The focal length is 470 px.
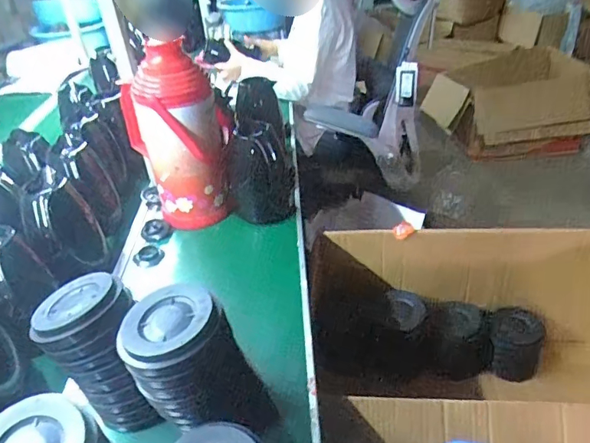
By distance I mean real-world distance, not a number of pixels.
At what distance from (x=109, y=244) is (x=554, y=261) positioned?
0.952m

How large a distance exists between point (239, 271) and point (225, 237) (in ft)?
0.283

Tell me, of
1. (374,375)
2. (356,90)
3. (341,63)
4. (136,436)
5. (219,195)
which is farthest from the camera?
(356,90)

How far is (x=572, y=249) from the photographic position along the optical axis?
1.039 metres

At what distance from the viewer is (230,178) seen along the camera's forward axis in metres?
0.989

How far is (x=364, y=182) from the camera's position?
5.673ft

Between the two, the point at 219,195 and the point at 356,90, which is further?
the point at 356,90

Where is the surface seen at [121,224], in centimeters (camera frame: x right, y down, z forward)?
(-37.1, 0.6, 101.3)

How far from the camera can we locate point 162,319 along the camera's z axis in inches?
21.83

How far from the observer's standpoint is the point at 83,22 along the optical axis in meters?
2.005

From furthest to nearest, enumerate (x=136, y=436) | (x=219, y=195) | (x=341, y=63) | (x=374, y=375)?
(x=341, y=63) → (x=374, y=375) → (x=219, y=195) → (x=136, y=436)

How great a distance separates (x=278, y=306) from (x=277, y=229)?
0.179m

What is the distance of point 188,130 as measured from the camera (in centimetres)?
90.6

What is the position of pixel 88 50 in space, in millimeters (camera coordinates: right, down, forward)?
(-891, -736, 2044)

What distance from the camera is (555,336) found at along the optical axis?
1149mm

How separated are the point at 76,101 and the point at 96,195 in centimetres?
38.1

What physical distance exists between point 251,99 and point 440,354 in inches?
28.96

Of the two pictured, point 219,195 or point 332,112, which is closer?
point 219,195

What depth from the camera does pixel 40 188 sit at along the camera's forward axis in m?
0.844

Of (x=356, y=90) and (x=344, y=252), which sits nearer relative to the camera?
(x=344, y=252)

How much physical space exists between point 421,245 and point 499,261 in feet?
0.580

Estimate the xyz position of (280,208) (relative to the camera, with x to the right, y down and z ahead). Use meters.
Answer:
(-0.030, -0.027, 1.016)

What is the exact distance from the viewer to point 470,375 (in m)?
1.100
